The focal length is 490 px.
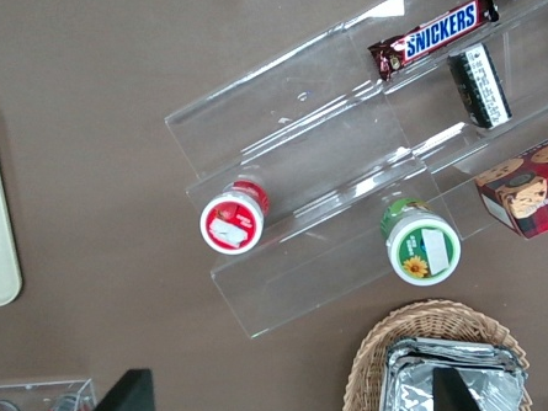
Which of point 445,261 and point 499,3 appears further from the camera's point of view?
point 499,3

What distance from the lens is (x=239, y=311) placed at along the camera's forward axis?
0.550 meters

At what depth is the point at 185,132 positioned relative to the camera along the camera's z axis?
1.911 ft

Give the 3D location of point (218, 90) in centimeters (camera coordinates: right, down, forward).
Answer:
(-6.2, -13.2, 56.8)

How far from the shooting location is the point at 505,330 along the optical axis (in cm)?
57.1

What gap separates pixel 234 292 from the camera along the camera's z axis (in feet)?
1.833

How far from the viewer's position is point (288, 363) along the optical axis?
2.113ft

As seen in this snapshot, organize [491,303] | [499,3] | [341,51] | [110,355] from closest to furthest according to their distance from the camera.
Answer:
[499,3] < [341,51] < [491,303] < [110,355]

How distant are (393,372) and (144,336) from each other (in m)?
0.320

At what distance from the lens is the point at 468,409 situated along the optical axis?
11.1cm

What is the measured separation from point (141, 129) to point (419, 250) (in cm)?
36.9

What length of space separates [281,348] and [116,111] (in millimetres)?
355

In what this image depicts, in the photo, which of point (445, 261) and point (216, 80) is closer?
point (445, 261)

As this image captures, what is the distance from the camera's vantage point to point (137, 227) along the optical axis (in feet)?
2.031

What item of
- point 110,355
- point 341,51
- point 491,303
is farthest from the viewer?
point 110,355

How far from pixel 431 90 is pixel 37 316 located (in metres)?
0.565

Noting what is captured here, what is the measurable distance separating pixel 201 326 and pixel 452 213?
13.70 inches

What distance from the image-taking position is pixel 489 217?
18.90 inches

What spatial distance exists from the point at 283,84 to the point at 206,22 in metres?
0.108

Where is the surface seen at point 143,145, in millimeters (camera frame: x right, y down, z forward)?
(-152, -70, 595)

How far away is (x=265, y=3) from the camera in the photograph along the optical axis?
0.547m

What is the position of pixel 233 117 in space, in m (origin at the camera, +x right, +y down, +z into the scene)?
(-0.046, -0.102, 0.573)

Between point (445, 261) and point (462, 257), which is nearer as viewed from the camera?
point (445, 261)
